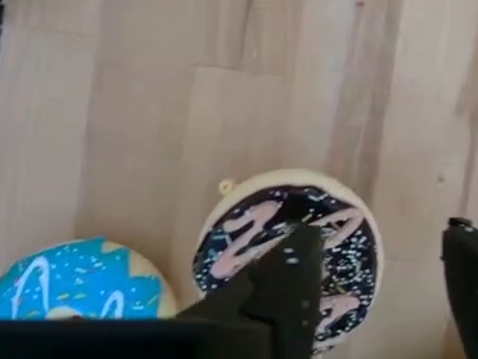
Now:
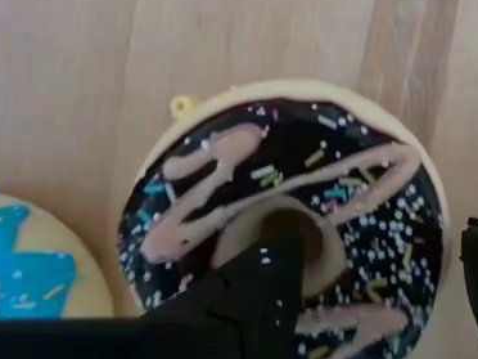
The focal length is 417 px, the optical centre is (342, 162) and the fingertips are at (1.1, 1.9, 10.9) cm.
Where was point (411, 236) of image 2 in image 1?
[360, 256]
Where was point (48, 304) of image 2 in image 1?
[150, 306]
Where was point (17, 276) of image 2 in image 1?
[133, 290]
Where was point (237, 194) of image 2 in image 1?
[265, 238]
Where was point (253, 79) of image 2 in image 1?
[266, 168]
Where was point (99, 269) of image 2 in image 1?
[168, 285]
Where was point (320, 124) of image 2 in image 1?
[309, 199]
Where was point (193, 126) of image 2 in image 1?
[238, 202]
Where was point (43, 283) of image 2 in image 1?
[147, 294]
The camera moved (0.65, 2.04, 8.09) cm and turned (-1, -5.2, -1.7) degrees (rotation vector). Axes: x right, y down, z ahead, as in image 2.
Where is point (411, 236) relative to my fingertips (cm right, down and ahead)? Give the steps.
Match in image 1: (360, 256)
Lens distortion: small
Corrected for the turn = (360, 256) rotated by (1, 5.2, 1.7) degrees = (395, 250)
Shift in x = 395 - 411 = -16 px
Pixels from centre = 395 - 342 = 53 px
Depth = (focal length * move right - pixels from centre * move ahead) / shift = (417 * 0.65 - 53 * 8.09) / (-16) = (271.05 - 428.77) / (-16) = -157.72 / (-16) = 9.9 cm
Right of the camera = (x - centre x) * depth / focal length = (411 - 342) * 9.9 / 417 = 1.6 cm
Down from the camera = (y - centre y) * depth / focal length = (236 - 162) * 9.9 / 417 = 1.8 cm
Offset = (right, down, depth) - fingertips = (1.6, 1.8, 9.9) - (1.1, 1.9, 10.9) = (0.5, -0.1, -1.0) cm
If I closed now, would that point be between the fingertips? yes
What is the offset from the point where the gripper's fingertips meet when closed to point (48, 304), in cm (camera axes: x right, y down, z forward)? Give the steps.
Match in image 1: (150, 306)
Lens distortion: small
Corrected for the turn = (150, 306) rotated by (1, 5.2, 1.7) degrees = (191, 288)
Shift in x = 191 - 48 = 143 px
Pixels from centre = 191 - 342 = -151 px
Depth = (focal length * move right - pixels from centre * move ahead) / shift = (417 * 0.65 - (-151) * 8.09) / 143 = (271.05 - (-1221.59)) / 143 = 1492.64 / 143 = 10.4 cm
Right of the camera: about -7.5 cm
Down from the camera: about 3.6 cm
Offset = (right, down, depth) - fingertips = (-7.5, 3.6, 10.4) - (1.1, 1.9, 10.9) = (-8.6, 1.7, -0.5) cm
If I closed now, would that point be between the fingertips? no
